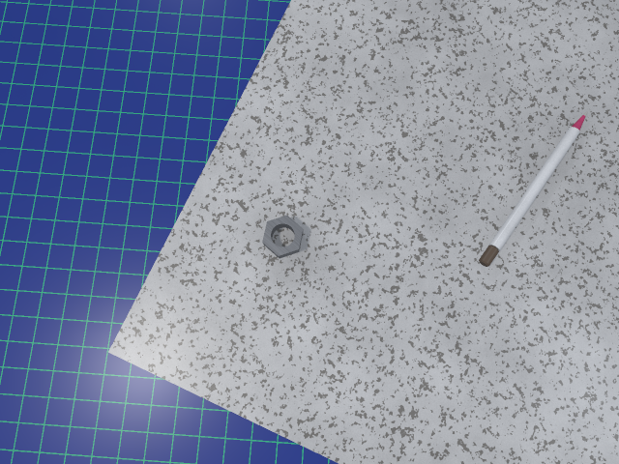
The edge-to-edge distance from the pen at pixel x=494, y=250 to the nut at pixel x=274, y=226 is 5.0 in.
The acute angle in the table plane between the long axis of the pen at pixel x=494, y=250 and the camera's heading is 35 degrees.
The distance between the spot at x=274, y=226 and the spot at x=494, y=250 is 6.1 in.
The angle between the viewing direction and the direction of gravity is 11 degrees.
